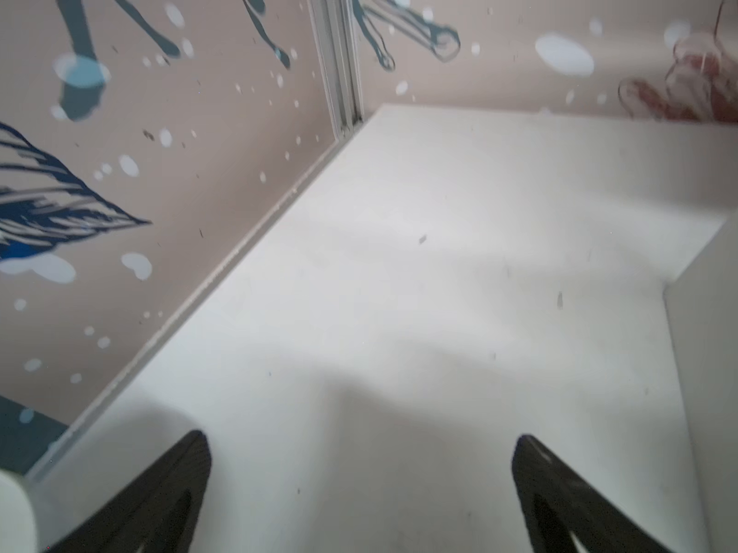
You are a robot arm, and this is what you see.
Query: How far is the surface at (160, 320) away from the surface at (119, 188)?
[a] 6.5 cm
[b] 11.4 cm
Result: [b] 11.4 cm
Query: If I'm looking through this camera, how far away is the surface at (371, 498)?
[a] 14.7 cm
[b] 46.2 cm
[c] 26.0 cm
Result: [a] 14.7 cm
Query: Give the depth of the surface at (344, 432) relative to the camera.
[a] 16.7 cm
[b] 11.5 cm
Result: [a] 16.7 cm
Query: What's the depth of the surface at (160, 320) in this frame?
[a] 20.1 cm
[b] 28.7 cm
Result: [b] 28.7 cm
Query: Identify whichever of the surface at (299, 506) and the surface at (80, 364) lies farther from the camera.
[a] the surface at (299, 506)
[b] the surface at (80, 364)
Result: [b] the surface at (80, 364)
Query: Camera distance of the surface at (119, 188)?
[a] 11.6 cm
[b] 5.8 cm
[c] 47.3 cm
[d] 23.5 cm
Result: [d] 23.5 cm
